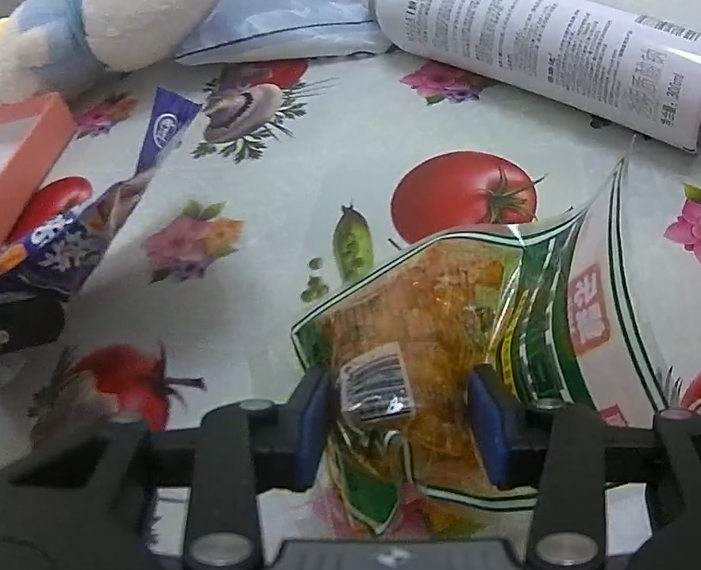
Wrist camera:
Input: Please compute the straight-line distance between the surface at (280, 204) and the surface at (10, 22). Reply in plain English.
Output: Estimated: 28.8 cm.
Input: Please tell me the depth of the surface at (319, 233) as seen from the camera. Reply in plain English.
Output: The depth is 27.6 cm.
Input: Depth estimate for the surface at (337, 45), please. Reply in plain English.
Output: Roughly 36.2 cm.
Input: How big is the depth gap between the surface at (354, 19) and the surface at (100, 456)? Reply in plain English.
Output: About 28.4 cm.
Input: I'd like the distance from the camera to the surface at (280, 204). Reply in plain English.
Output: About 29.6 cm.
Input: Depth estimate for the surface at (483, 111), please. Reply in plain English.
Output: Roughly 30.6 cm from the viewpoint.
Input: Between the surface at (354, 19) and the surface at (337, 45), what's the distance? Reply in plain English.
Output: It comes to 2.5 cm.
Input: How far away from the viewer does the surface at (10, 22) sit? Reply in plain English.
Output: Maybe 36.8 cm.
